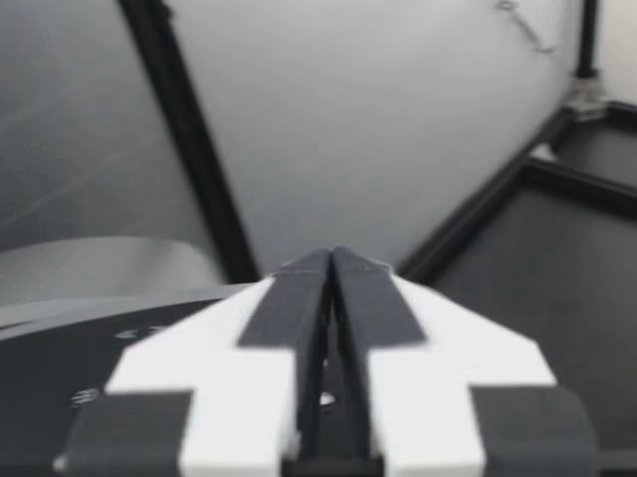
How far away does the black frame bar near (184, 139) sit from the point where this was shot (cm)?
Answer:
40.1 cm, roughly.
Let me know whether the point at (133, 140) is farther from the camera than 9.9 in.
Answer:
Yes.
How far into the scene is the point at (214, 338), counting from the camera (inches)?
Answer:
Estimated at 2.9 in.
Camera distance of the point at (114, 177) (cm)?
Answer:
The camera is 38.8 cm from the point at (114, 177).
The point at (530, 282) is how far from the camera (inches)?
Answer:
Its depth is about 25.1 in.
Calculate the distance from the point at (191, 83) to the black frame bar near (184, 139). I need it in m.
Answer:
That's roughly 0.036 m.
